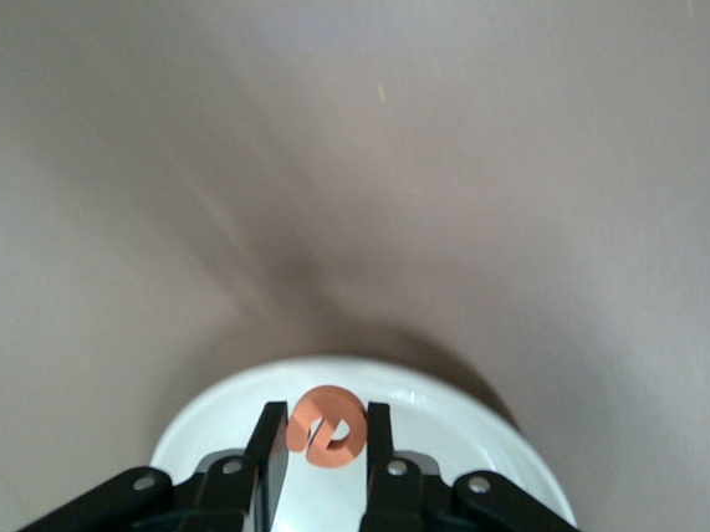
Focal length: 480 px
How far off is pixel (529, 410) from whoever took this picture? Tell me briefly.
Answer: Roughly 0.209 m from the viewpoint.
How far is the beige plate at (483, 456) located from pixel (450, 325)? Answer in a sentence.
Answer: It comes to 0.062 m.
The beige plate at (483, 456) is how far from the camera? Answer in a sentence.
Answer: It's roughly 0.212 m from the lens.
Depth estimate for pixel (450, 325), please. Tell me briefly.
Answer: Maybe 0.203 m.
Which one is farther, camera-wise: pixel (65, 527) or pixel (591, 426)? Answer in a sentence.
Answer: Pixel (591, 426) is farther.
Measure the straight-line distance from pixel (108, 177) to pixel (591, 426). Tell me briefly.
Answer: roughly 0.236 m
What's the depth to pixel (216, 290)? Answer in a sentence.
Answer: Pixel (216, 290) sits about 0.218 m away.
